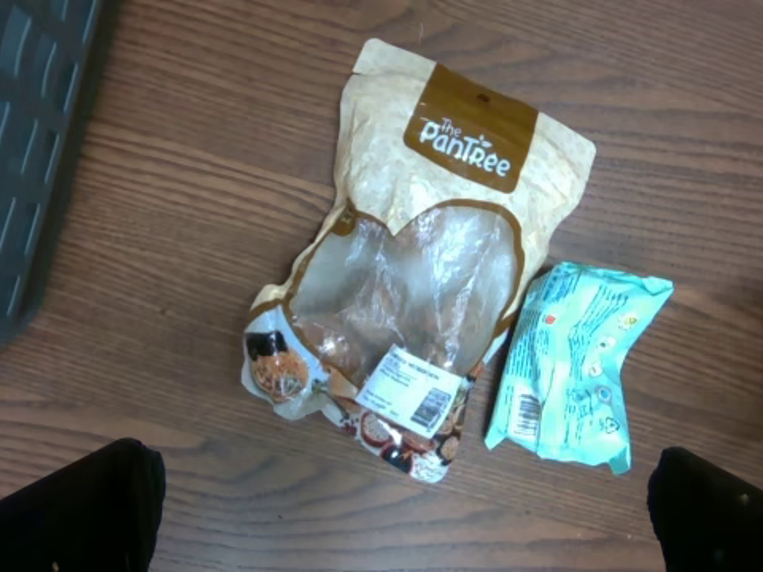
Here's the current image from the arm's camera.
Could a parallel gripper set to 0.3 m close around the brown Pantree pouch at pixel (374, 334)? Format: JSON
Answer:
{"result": true}
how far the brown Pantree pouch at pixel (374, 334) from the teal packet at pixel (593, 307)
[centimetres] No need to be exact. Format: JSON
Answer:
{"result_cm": 12}
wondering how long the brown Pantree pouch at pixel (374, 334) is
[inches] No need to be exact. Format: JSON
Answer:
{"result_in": 8}
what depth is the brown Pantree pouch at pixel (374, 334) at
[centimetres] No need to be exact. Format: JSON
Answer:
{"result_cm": 28}
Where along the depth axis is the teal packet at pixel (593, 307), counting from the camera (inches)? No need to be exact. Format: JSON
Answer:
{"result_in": 11}
